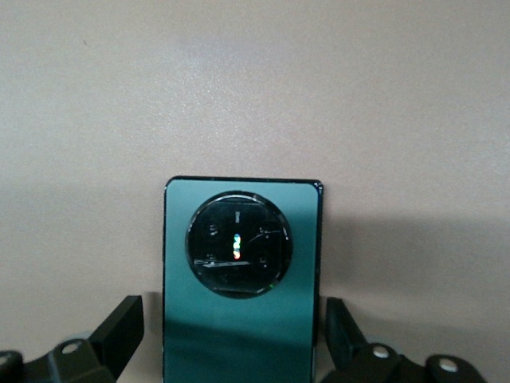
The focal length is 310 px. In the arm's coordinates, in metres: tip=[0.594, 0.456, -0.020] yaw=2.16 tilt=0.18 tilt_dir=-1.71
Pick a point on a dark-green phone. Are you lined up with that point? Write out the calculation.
Dark-green phone: at (239, 319)
Spot straight below the gripper: (236, 305)
Offset right in the image ~ 0.005 m
Offset up in the image ~ 0.002 m
Image right, in the arm's axes = (cos(yaw), sin(yaw)) = (cos(2.16), sin(2.16)) = (-0.556, 0.831)
Image up, in the arm's axes = (-sin(yaw), cos(yaw)) = (-0.831, -0.556)
Move = offset right * image right + offset up * image up = 0.005 * (-0.556, 0.831) + 0.002 * (-0.831, -0.556) = (-0.004, 0.003) m
New position = tip + move = (0.594, 0.456) + (-0.004, 0.003) = (0.590, 0.459) m
Length of the move = sqrt((-0.004)**2 + 0.003**2) = 0.005 m
Lined up (within 0.02 m)? 0.005 < 0.02, so yes
